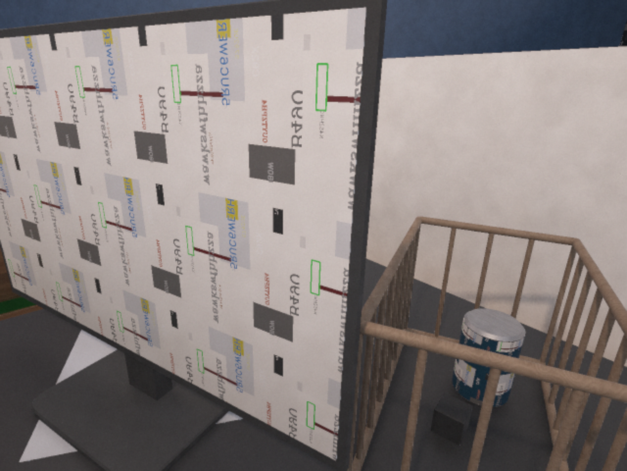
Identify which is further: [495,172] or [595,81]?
[495,172]

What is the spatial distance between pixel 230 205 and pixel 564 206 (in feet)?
2.016

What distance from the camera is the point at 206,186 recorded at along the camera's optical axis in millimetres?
321

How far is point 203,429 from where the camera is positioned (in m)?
0.451

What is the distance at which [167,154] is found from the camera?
1.096ft

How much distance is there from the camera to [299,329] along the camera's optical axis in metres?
0.312

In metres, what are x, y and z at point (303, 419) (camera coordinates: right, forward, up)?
(-0.009, 0.341, -0.162)

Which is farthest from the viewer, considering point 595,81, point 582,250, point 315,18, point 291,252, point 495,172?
point 495,172

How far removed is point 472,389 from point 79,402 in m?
0.501

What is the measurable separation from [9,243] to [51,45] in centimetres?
33.2

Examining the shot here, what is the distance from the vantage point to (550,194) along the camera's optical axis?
2.230ft

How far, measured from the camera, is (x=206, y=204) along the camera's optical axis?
0.327 meters

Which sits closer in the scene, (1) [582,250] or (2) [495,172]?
(1) [582,250]

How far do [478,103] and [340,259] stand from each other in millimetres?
614

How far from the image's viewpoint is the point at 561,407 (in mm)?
451

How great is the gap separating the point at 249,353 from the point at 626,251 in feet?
2.041

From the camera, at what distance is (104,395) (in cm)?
49.5

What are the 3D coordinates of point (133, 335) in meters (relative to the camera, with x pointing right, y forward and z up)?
(-0.211, 0.452, -0.117)

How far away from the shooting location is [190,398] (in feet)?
1.621

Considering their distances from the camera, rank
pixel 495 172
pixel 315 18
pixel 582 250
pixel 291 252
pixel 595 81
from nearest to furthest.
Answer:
pixel 315 18
pixel 291 252
pixel 582 250
pixel 595 81
pixel 495 172

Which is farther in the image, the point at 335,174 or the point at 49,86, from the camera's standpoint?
the point at 49,86

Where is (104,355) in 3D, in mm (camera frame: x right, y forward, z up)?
(-317, 584, -182)

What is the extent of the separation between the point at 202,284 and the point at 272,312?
8.1cm
